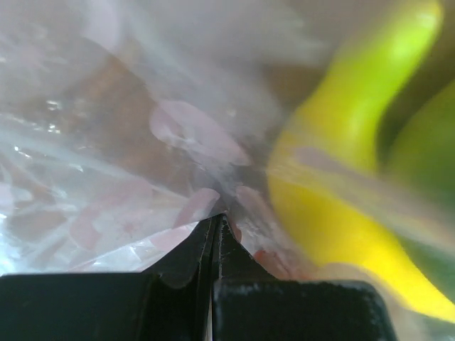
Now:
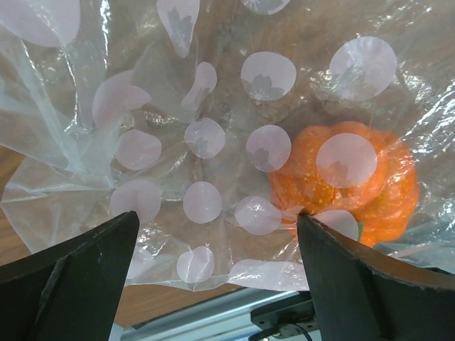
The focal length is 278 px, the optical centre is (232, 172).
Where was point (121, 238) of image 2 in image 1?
on the gripper
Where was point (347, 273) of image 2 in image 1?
on the gripper
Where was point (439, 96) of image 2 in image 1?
out of view
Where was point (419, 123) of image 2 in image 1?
out of view
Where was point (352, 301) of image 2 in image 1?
on the gripper
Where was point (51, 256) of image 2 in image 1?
on the gripper
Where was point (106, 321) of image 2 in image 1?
on the gripper
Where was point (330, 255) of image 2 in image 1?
on the gripper
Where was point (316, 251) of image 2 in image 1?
on the gripper
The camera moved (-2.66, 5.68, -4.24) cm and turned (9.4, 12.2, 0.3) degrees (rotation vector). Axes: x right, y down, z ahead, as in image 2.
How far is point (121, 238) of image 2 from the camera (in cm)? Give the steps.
Same point in image 1: it moves with the camera, so can't triangulate
Depth by eye ≈ 12.5 cm
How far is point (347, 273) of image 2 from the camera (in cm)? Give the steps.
Same point in image 1: it moves with the camera, so can't triangulate
Depth by eye ≈ 8.7 cm
